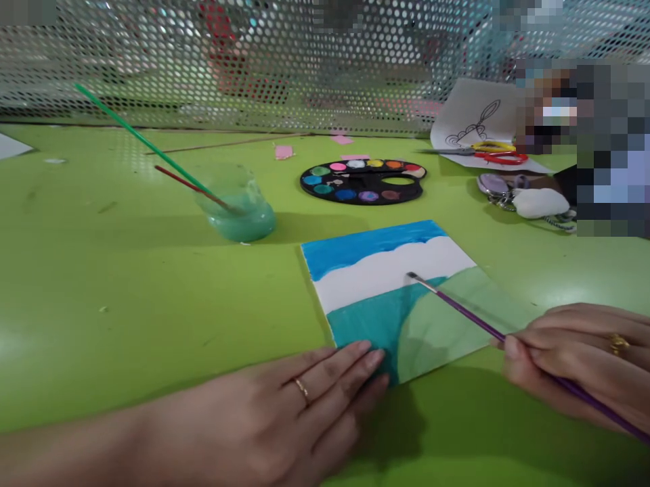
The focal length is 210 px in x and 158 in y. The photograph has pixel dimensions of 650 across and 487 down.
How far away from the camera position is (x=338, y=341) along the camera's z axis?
0.577 ft

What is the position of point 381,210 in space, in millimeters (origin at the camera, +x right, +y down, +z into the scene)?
(81, -62, 289)

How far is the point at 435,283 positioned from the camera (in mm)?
205

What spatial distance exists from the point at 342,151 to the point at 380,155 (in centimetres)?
7.4

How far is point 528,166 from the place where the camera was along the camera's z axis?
1.187ft

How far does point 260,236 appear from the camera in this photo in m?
0.260

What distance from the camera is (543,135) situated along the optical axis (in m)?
0.359

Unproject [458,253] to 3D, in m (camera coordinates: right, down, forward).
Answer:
(0.159, 0.015, 0.233)

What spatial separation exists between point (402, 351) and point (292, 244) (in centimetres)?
17.6

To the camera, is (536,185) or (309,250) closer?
(309,250)

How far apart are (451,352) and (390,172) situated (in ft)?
1.089

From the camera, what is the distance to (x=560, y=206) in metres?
0.261

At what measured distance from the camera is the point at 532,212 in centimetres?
25.6

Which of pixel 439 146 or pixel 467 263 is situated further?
pixel 439 146

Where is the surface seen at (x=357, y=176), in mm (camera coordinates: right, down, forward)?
(54, -145, 339)

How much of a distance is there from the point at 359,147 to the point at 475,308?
409 mm

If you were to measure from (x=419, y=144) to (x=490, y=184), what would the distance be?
0.676ft

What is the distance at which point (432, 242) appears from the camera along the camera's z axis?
0.798 ft

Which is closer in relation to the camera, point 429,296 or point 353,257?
point 429,296

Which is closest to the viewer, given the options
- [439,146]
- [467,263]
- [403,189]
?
[467,263]

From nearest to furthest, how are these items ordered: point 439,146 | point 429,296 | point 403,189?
point 429,296, point 403,189, point 439,146

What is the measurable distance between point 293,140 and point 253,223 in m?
0.303

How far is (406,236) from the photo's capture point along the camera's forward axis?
24.9cm
